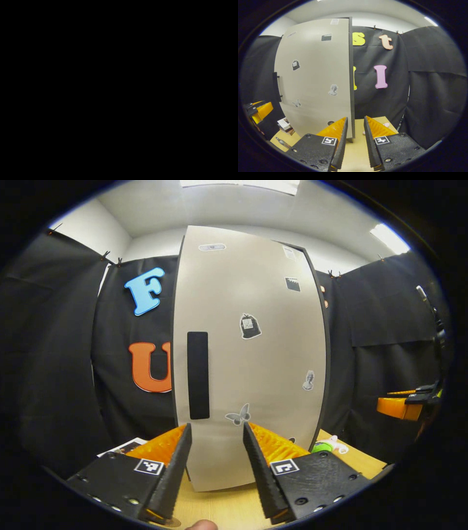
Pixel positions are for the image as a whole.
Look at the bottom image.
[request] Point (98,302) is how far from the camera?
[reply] The range from the camera to point (98,302) is 62.5 centimetres.
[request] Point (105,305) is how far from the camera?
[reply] The range from the camera to point (105,305) is 66.6 centimetres.
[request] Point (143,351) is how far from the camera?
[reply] The range from the camera to point (143,351) is 72.0 centimetres.
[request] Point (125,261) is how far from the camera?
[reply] The range from the camera to point (125,261) is 71.8 centimetres.
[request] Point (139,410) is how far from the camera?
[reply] The range from the camera to point (139,410) is 68.7 centimetres.
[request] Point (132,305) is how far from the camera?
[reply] The range from the camera to point (132,305) is 72.6 centimetres.
